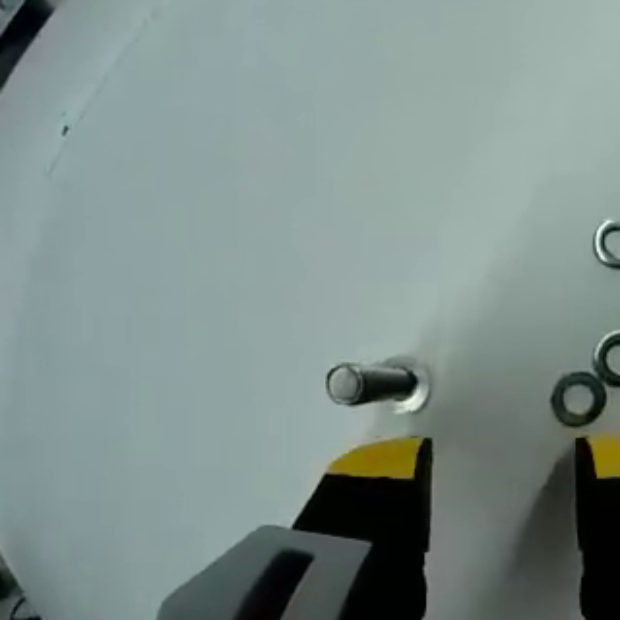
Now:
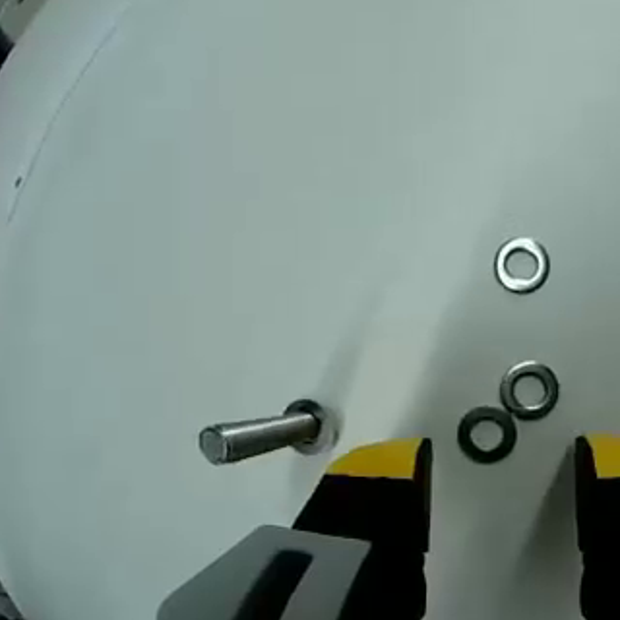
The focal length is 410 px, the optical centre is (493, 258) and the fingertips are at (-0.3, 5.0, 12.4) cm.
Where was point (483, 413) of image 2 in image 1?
[577, 377]
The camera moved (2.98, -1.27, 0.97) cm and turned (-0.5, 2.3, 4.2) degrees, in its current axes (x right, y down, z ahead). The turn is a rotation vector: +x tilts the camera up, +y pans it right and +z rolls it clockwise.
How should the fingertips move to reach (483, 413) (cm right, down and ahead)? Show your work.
In image 1: (577, 377)
Lens distortion: small
Corrected for the turn = (577, 377) rotated by (0.5, -2.3, -4.2) degrees = (568, 366)
Shift in x = 568 - 483 = 85 px
Pixels from centre = 568 - 493 = 75 px
Depth = (focal length × move right - pixels from centre × move ahead) / shift = (410 × 2.98 - 75 × 0.97) / 85 = (1221.8 - 72.75) / 85 = 1149.05 / 85 = 13.5 cm
Right of the camera ≈ -0.4 cm
Down from the camera ≈ 5.4 cm
Offset = (right, down, depth) - fingertips = (-0.4, 5.4, 13.5) - (-0.3, 5.0, 12.4) = (-0.1, 0.4, 1.1) cm
Between the fingers? maybe
